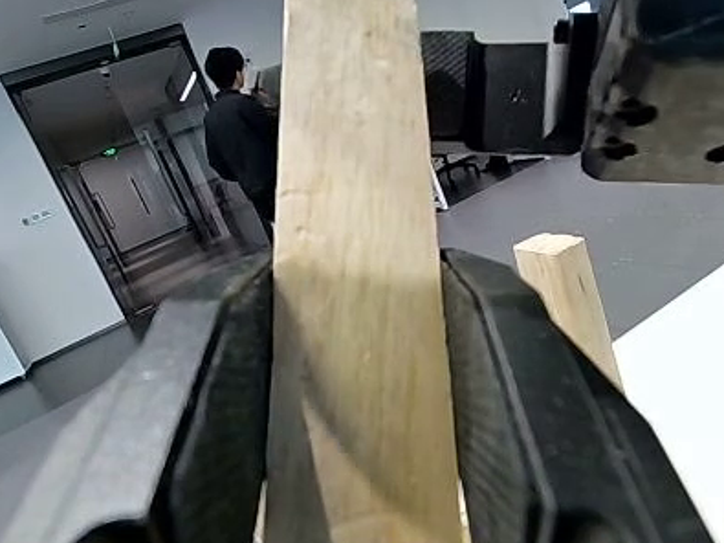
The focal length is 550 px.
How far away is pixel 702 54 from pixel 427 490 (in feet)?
0.24

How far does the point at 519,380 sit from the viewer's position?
0.208 feet

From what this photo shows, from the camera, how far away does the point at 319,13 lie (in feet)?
0.36

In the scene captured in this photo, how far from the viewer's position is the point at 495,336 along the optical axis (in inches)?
2.73

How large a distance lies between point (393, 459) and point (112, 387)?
0.04m

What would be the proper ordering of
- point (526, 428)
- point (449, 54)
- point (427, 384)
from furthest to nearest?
1. point (449, 54)
2. point (427, 384)
3. point (526, 428)

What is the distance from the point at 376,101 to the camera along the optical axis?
104 millimetres

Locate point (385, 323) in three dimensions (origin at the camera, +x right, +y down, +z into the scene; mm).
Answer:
(4, 8, 87)

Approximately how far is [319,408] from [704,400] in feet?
1.35

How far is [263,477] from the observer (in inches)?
3.26

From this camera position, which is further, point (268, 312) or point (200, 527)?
point (268, 312)

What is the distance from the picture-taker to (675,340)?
0.48 metres

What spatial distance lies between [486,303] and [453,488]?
0.092 ft

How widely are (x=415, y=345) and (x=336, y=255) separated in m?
0.02

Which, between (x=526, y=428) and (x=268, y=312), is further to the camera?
(x=268, y=312)

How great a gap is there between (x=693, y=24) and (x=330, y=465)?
0.08 m

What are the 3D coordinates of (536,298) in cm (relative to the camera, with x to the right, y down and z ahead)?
(2.5, 0.4, 7.8)

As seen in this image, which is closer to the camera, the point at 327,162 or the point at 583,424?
the point at 583,424

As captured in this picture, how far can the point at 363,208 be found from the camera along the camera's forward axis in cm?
9.7

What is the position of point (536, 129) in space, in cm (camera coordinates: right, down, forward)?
(4.6, -3.7, 14.2)

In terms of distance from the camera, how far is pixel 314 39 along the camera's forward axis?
108 millimetres

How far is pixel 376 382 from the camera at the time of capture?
84 millimetres

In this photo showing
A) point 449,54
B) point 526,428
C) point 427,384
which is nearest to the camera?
point 526,428
